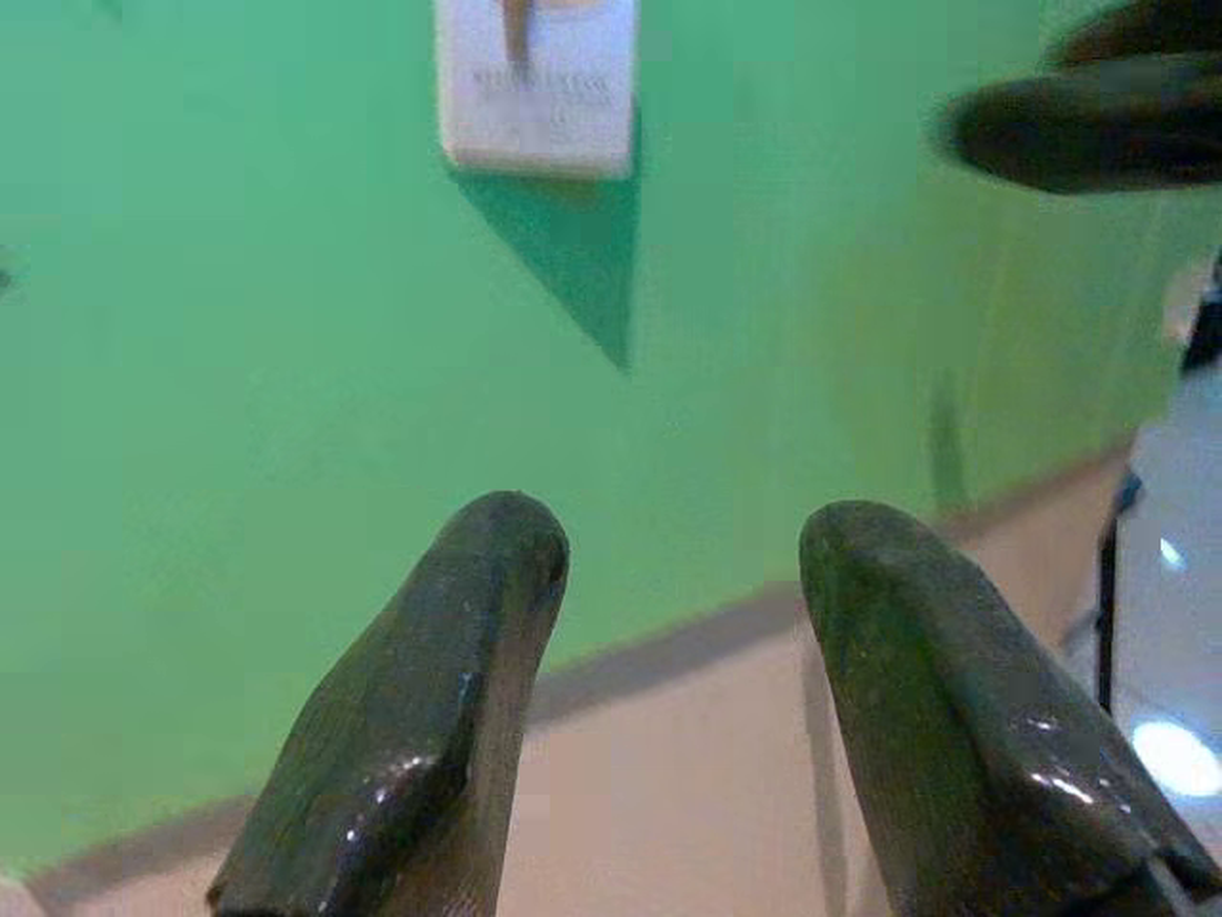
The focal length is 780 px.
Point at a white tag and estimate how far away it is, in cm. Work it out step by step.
Location: (548, 113)
Endpoints: (440, 88), (632, 88)
Size in pixels = 632 - 440 = 192 px
True size ≈ 4.9 cm
Distance from the camera = focal length · true size / size in pixels = 780 · 4.9 / 192 = 19.9 cm
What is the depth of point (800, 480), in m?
0.324
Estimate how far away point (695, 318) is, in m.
0.268
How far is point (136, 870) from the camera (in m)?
0.262
